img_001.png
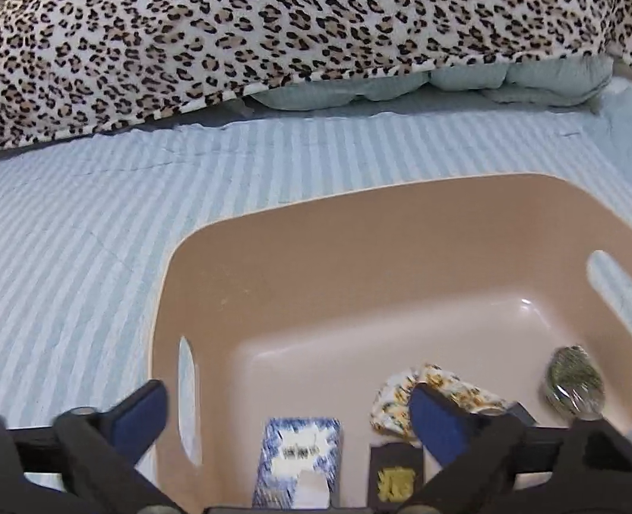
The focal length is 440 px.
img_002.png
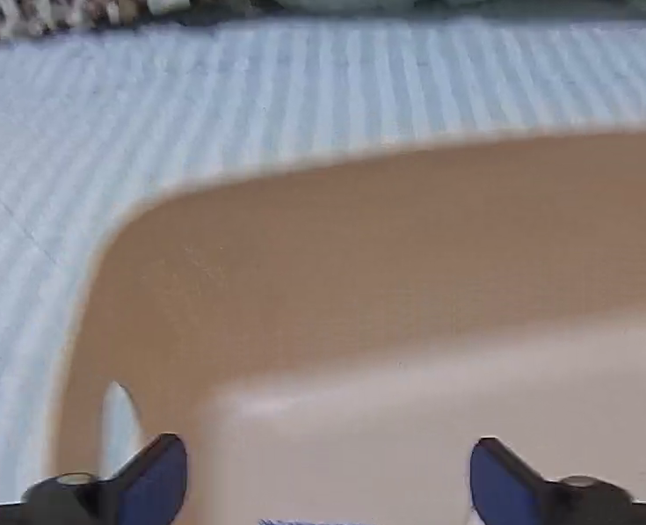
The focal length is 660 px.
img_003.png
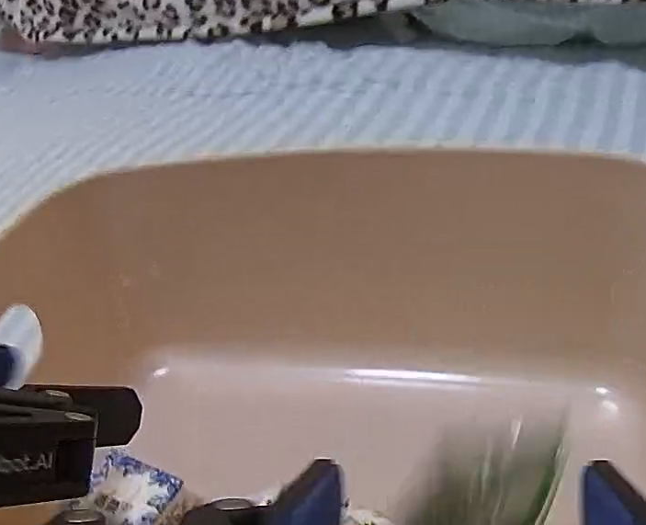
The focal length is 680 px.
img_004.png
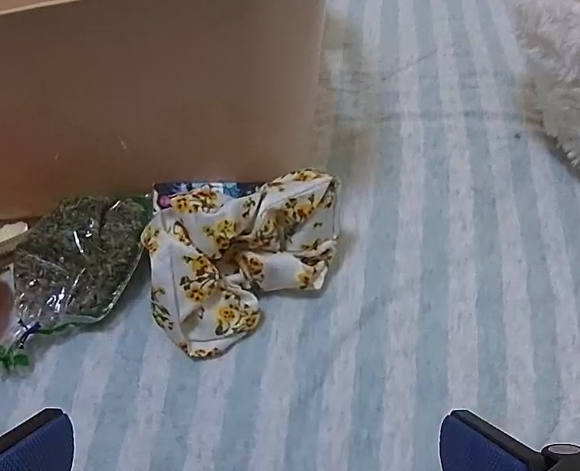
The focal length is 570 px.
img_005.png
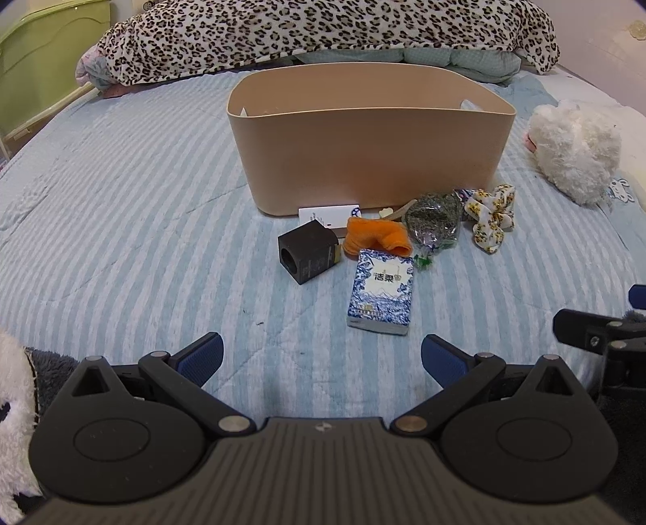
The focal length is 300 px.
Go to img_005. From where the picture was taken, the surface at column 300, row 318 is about 23.2cm away.
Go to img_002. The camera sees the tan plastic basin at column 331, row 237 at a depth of 26.0cm.
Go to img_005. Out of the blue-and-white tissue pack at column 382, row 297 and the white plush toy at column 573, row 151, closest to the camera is the blue-and-white tissue pack.
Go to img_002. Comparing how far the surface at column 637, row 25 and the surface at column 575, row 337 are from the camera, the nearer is the surface at column 575, row 337.
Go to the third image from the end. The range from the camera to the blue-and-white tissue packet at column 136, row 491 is 27.9cm.
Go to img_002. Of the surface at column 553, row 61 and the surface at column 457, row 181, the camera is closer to the surface at column 457, row 181.
